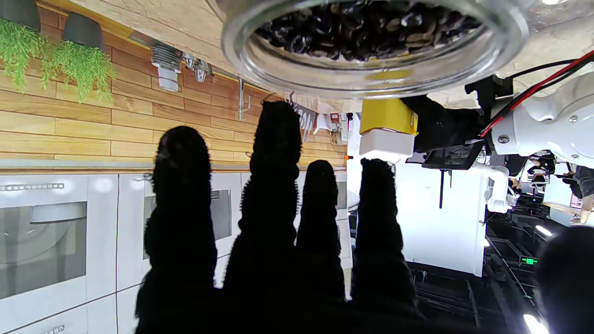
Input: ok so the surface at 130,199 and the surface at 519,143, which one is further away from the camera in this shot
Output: The surface at 130,199
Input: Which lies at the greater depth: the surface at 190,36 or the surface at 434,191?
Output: The surface at 434,191
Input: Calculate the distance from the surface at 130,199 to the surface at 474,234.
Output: 4108mm
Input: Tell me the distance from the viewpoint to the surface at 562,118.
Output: 261mm
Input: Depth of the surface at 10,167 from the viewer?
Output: 338mm
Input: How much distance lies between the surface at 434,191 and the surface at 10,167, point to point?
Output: 3880mm
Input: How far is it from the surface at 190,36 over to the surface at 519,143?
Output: 465mm
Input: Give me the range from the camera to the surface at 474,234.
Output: 3420mm
